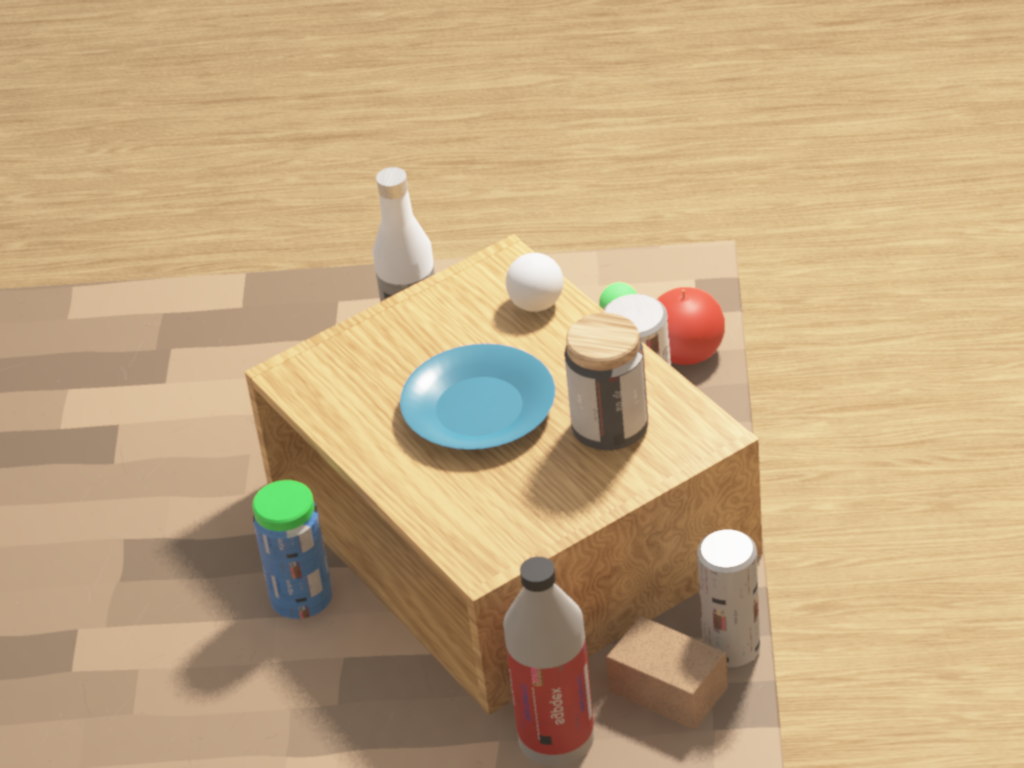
Operator: Depth reading at the point at 395,338?
1) 2.68 m
2) 1.47 m
Robot: 1
Operator: Guess how far the box at 667,672 is from the lens.
1) 7.14 m
2) 2.46 m
3) 4.19 m
4) 12.17 m
Robot: 2
Operator: Tell me the distance from the camera to the jar at 606,381.
1) 4.82 m
2) 1.26 m
3) 2.47 m
Robot: 3
Operator: How far away from the viewer does the bottle at 548,668 sit?
1) 2.37 m
2) 1.48 m
Robot: 1
Operator: Find the distance between the can at 729,595 and the camera.
1) 1.59 m
2) 2.46 m
Robot: 2
Operator: So how far away from us is the point at 51,647 in this picture?
1) 2.62 m
2) 1.44 m
3) 0.79 m
4) 4.78 m
Robot: 1
